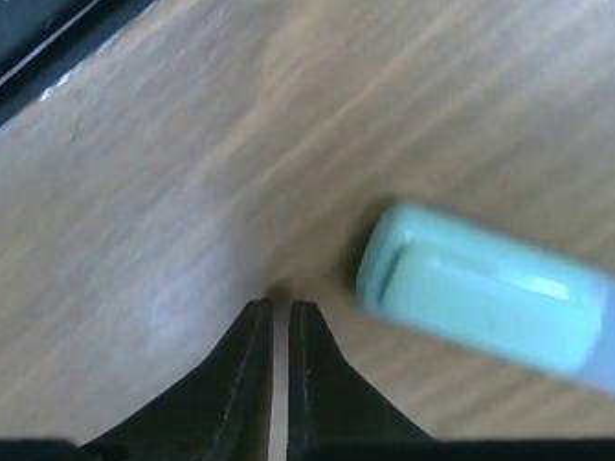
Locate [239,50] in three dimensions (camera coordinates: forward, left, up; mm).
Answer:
(139, 13, 35)

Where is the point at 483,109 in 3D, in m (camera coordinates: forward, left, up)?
(0.140, -0.034, 0.024)

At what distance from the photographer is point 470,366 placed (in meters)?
0.159

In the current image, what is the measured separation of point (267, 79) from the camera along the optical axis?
141 mm

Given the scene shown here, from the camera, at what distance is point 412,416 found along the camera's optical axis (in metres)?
0.164

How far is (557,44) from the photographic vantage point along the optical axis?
135 mm

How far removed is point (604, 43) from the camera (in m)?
0.135

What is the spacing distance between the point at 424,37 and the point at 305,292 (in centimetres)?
5.8

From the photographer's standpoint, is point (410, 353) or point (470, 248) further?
point (410, 353)

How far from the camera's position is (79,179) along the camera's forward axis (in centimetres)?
15.0

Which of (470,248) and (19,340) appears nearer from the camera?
(470,248)

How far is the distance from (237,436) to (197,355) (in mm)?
72

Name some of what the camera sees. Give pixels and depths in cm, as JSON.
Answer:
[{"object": "pale-green highlighter", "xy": [592, 329], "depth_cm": 13.8}]

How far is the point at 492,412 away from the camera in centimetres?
16.2

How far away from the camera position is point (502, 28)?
0.135m

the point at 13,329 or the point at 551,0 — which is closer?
the point at 551,0

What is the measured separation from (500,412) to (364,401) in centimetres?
8.0

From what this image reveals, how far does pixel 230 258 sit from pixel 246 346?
0.038 meters
